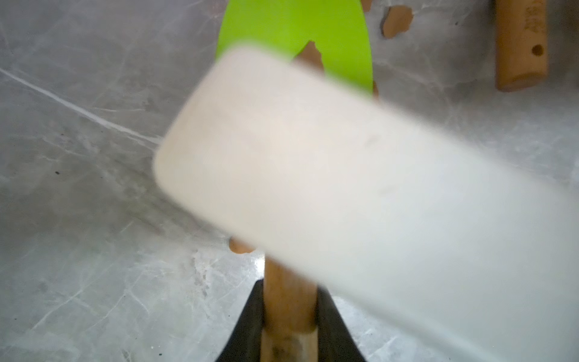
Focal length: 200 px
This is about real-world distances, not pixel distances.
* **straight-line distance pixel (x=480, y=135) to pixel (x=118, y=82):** 27.4 cm
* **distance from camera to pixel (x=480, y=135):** 16.1 cm
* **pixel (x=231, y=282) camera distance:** 16.2 cm
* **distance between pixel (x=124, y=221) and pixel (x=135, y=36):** 12.3 cm
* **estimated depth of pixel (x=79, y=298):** 15.7 cm
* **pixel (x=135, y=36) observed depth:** 13.9 cm
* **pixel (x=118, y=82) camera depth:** 14.1 cm
